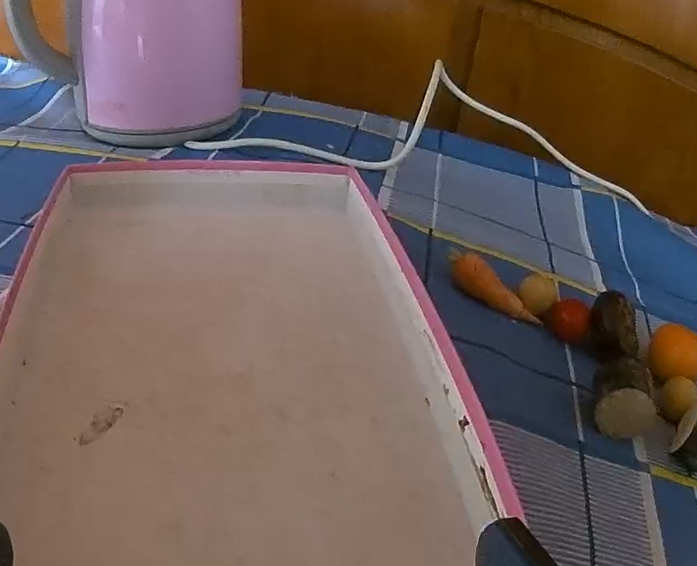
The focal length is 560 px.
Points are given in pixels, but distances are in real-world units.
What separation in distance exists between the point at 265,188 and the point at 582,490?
257mm

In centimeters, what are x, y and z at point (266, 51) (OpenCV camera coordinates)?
(-7.9, -25.3, 56.6)

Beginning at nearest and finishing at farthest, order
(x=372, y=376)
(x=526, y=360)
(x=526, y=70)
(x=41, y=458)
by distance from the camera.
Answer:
(x=41, y=458) → (x=372, y=376) → (x=526, y=360) → (x=526, y=70)

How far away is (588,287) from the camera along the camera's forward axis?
15.13 inches

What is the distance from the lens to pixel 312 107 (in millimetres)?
543

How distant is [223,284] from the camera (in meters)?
0.288

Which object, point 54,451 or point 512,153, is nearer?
point 54,451

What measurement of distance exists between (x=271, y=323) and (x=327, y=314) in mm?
30

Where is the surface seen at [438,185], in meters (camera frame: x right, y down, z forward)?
(0.075, -0.080, 0.454)

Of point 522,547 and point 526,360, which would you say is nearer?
point 522,547

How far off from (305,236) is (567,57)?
0.371 meters

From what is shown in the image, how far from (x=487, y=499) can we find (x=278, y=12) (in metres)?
0.520

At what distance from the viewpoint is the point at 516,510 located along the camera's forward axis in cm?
17.6

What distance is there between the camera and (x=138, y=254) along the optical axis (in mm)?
297

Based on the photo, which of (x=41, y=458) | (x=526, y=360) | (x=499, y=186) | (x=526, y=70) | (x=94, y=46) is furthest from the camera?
(x=526, y=70)

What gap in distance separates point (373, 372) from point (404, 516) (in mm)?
75

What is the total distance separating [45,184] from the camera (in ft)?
1.184

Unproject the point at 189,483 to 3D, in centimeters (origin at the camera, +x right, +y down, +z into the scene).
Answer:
(-5.7, 7.4, 18.9)

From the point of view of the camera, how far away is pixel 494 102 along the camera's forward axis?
21.76 inches

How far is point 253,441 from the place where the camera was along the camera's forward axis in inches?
8.32

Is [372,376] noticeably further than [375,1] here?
No

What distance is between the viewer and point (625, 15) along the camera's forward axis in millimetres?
470

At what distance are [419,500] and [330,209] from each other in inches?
8.36
